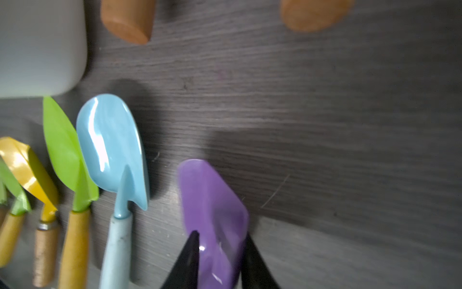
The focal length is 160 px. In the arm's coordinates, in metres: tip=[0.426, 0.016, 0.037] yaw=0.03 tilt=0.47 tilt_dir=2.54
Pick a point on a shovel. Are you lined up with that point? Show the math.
Shovel: pixel (111, 146)
Going straight down, the gripper lands at: (235, 216)
Error right in the image ≈ -0.103 m
Error up in the image ≈ 0.042 m
Image right, in the arm's axes = (cos(yaw), sin(yaw)) = (cos(0.03), sin(0.03)) = (1.000, 0.030)
Image up, in the arm's axes = (-sin(yaw), cos(yaw)) = (-0.030, 1.000)
Move = error right × image right + error up × image up = -0.103 × (1.000, 0.030) + 0.042 × (-0.030, 1.000) = (-0.104, 0.039) m
New position = tip + move = (0.426, 0.016) + (-0.104, 0.039) = (0.322, 0.055) m
Length of the move = √((-0.104)² + 0.039²) = 0.111 m
Lined up (within 0.02 m)? 0.111 ≥ 0.02, so no
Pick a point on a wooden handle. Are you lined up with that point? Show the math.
Wooden handle: pixel (127, 16)
Going straight down, the gripper lands at: (235, 216)
Error right in the image ≈ -0.044 m
Error up in the image ≈ 0.108 m
Image right, in the arm's axes = (cos(yaw), sin(yaw)) = (cos(0.03), sin(0.03)) = (1.000, 0.030)
Image up, in the arm's axes = (-sin(yaw), cos(yaw)) = (-0.030, 1.000)
Move = error right × image right + error up × image up = -0.044 × (1.000, 0.030) + 0.108 × (-0.030, 1.000) = (-0.047, 0.107) m
New position = tip + move = (0.426, 0.016) + (-0.047, 0.107) = (0.379, 0.123) m
Length of the move = √((-0.047)² + 0.107²) = 0.117 m
Lined up (within 0.02 m)? 0.117 ≥ 0.02, so no
